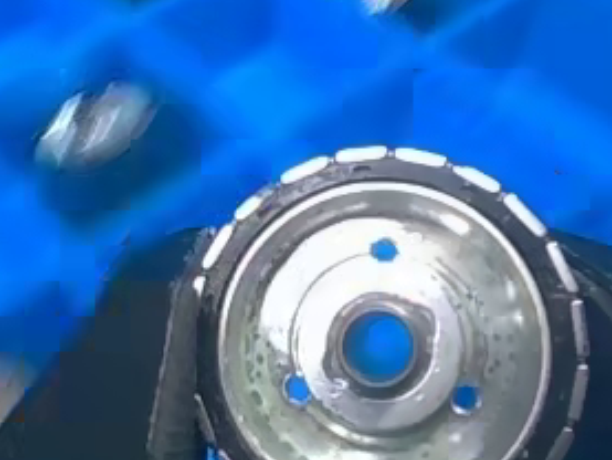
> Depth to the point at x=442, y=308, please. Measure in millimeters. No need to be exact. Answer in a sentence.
The point at x=442, y=308 has a depth from the camera of 89 millimeters.
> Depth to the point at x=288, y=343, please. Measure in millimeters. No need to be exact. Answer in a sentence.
The point at x=288, y=343 has a depth from the camera of 90 millimeters.
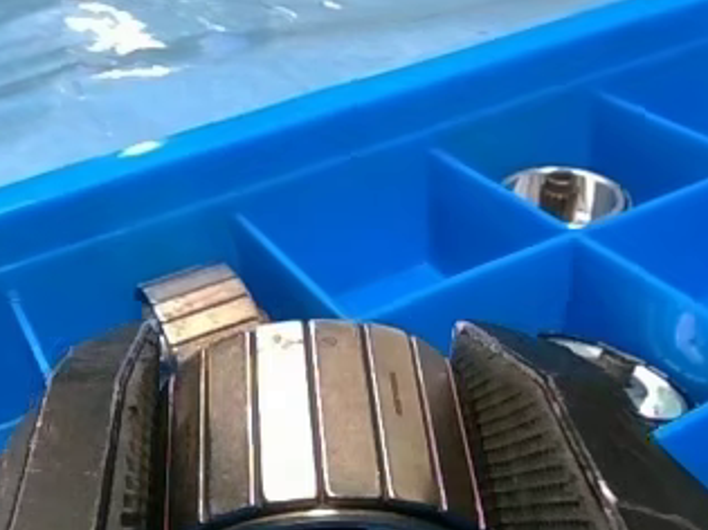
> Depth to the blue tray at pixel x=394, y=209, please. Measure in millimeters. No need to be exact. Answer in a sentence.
The blue tray at pixel x=394, y=209 has a depth from the camera of 219 millimeters.
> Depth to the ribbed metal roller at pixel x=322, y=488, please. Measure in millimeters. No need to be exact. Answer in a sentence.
The ribbed metal roller at pixel x=322, y=488 has a depth from the camera of 74 millimeters.
